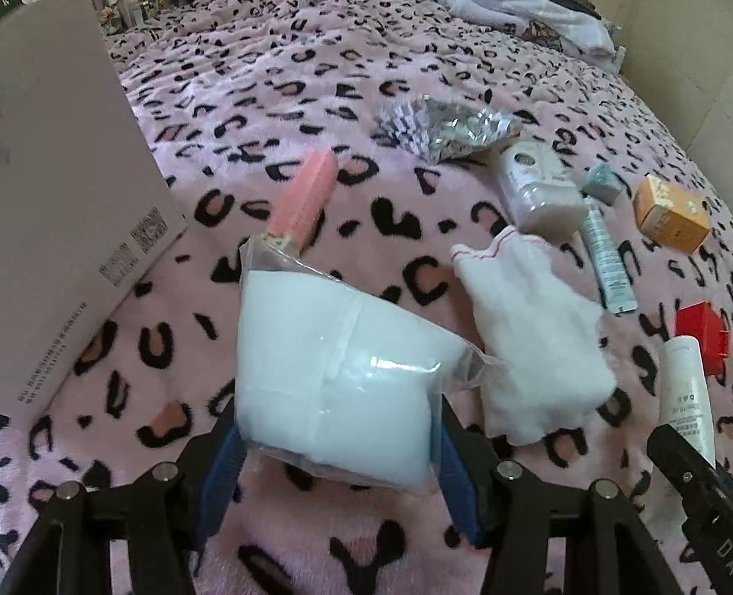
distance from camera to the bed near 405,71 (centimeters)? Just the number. 37.3
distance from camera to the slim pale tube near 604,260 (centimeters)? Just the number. 24.1
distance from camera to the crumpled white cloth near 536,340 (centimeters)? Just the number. 15.6
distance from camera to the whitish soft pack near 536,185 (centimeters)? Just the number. 23.1
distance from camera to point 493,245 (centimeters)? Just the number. 20.6
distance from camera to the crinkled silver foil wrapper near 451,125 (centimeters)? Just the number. 25.7
